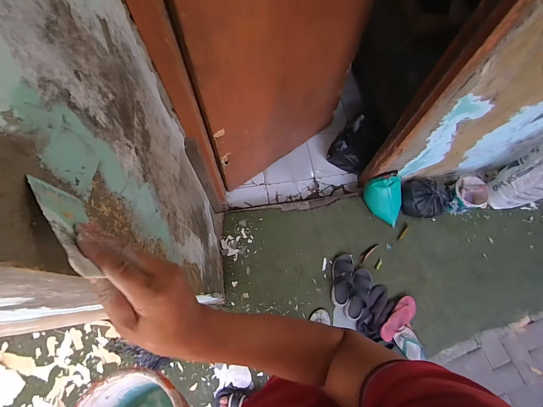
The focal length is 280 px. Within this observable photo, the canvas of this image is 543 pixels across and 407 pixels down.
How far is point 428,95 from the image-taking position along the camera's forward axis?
39.53 inches

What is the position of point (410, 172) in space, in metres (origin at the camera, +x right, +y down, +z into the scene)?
(0.737, -0.164, 1.498)

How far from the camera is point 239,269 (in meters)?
1.426

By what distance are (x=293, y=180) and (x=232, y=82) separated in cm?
87.5

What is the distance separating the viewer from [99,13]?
0.439 meters

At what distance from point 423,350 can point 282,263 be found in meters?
0.795

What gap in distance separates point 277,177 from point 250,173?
0.179 metres

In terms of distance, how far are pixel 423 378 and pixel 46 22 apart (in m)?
0.538

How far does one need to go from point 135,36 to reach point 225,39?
26.3 centimetres

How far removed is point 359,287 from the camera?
139.2cm

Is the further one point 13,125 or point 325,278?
point 325,278

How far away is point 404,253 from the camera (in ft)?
4.836

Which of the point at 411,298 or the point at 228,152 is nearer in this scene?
the point at 228,152

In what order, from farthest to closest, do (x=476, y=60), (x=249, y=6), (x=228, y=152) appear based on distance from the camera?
(x=228, y=152), (x=476, y=60), (x=249, y=6)

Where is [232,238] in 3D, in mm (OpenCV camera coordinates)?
(-204, 181, 1462)

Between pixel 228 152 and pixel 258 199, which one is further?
pixel 258 199

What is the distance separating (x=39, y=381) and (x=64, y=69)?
1.619 m

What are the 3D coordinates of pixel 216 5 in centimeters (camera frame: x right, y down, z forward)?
(-13.5, -48.6, 69.3)

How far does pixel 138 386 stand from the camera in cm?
65.9

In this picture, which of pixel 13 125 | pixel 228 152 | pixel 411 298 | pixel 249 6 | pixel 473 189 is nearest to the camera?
pixel 13 125

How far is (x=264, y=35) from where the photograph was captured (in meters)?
0.861

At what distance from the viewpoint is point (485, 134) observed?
4.189 feet

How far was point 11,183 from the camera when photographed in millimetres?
227
